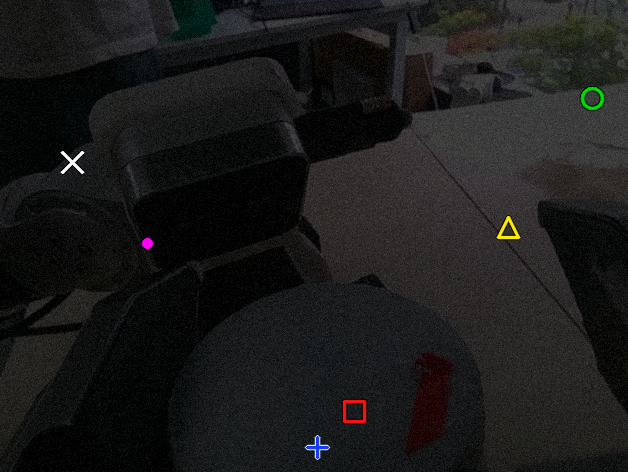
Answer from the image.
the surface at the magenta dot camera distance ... 0.122 metres.
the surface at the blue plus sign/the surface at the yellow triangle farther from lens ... The surface at the yellow triangle.
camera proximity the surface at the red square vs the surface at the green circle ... The surface at the red square.
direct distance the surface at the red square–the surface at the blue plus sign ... 0.007 metres.
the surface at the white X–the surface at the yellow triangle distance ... 0.365 metres.
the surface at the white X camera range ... 0.224 metres.
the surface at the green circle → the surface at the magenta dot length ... 0.724 metres.
